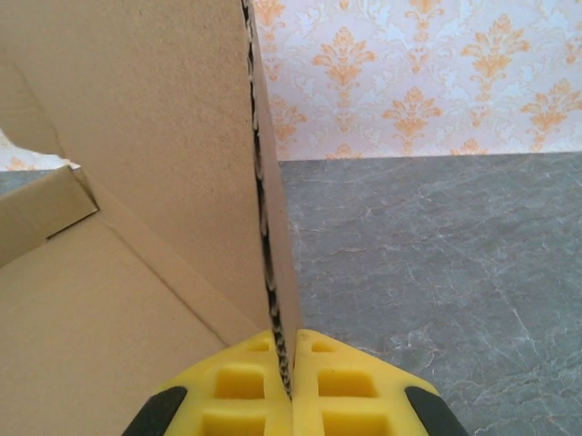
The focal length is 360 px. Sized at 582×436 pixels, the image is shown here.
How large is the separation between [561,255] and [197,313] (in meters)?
0.27

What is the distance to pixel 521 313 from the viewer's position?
235mm

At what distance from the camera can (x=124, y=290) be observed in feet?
0.88

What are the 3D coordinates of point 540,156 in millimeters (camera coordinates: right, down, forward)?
(253, -60, 362)

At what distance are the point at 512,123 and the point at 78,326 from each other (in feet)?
1.46

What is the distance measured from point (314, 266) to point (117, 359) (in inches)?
5.93

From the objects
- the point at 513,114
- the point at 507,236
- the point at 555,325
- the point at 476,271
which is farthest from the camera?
the point at 513,114

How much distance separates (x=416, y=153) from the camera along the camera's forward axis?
16.15 inches

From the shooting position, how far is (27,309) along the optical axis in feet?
0.88

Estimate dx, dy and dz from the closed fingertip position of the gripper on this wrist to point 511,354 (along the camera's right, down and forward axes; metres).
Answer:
(0.133, 0.051, 0.123)

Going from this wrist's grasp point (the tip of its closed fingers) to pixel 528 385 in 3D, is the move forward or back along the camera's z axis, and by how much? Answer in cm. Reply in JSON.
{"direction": "forward", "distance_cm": 10.9}

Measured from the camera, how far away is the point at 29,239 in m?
0.30

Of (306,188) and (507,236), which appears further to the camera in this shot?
(306,188)

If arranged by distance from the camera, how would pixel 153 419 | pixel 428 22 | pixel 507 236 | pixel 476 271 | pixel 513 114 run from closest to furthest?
1. pixel 153 419
2. pixel 476 271
3. pixel 507 236
4. pixel 428 22
5. pixel 513 114

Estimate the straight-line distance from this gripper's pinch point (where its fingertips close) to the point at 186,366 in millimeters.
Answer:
157

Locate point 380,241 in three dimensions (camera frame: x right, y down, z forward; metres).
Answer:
(0.072, 0.022, 0.296)

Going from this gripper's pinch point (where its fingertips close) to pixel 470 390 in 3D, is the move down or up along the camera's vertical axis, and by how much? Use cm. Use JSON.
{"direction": "down", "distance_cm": 6.6}

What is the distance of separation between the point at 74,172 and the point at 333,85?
25.8 centimetres

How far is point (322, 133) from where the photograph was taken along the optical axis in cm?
40.3

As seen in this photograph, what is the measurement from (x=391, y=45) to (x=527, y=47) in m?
0.13

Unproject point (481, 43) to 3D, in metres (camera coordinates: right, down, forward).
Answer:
(0.175, -0.161, 0.330)

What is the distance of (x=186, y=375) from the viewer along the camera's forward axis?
6.8 centimetres

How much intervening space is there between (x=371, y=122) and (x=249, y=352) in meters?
0.35

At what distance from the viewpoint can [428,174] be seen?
0.36 m

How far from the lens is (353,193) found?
345mm

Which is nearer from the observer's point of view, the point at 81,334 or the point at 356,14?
the point at 81,334

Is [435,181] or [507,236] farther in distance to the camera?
[435,181]
